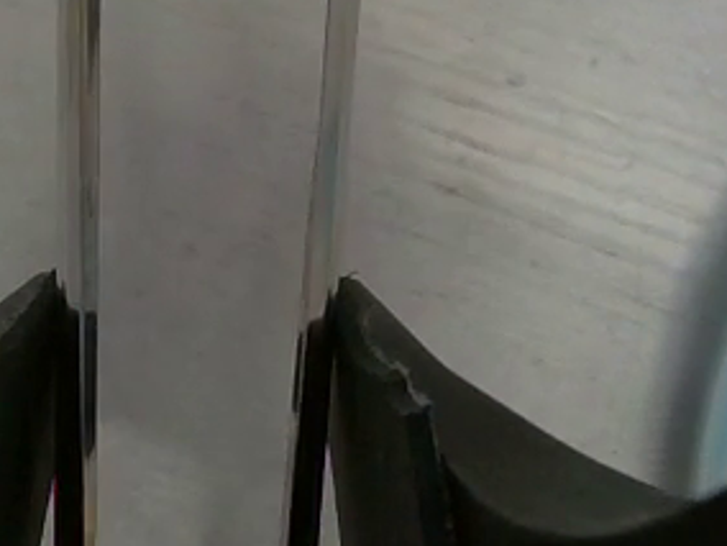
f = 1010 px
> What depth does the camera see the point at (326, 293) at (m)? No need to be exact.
0.18
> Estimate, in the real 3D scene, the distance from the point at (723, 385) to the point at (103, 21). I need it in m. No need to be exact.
0.13
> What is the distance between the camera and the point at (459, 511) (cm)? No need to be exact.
7
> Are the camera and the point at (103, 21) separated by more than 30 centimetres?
no
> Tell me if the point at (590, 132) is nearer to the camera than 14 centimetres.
no
